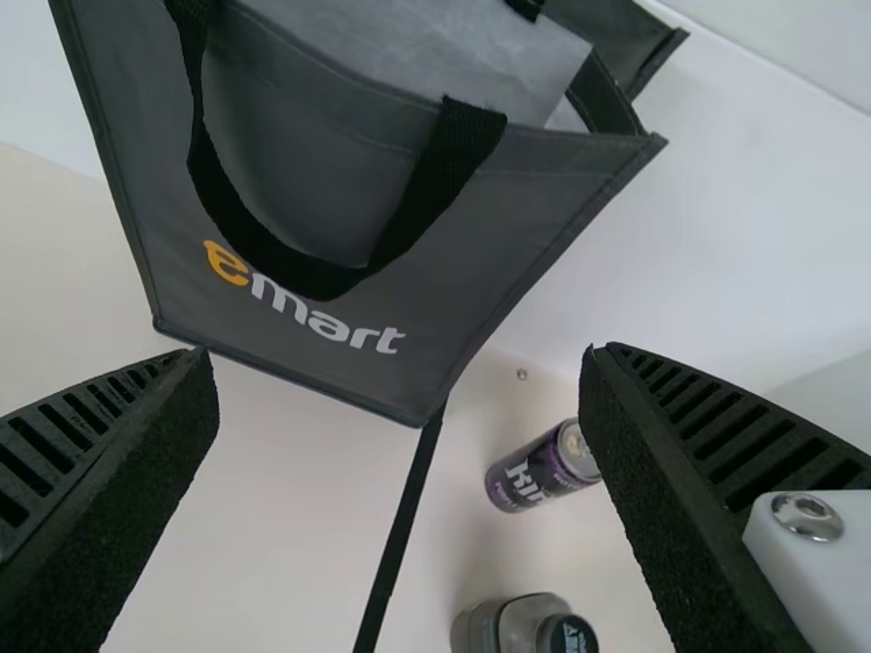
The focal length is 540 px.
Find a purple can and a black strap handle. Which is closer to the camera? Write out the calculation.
Purple can: pixel (554, 465), depth ≈ 44.0 cm
Black strap handle: pixel (467, 132), depth ≈ 20.6 cm
Depths: 20.6 < 44.0
Answer: black strap handle
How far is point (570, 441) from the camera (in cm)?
44.6
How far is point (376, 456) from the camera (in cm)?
53.9
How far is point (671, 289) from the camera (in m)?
0.494
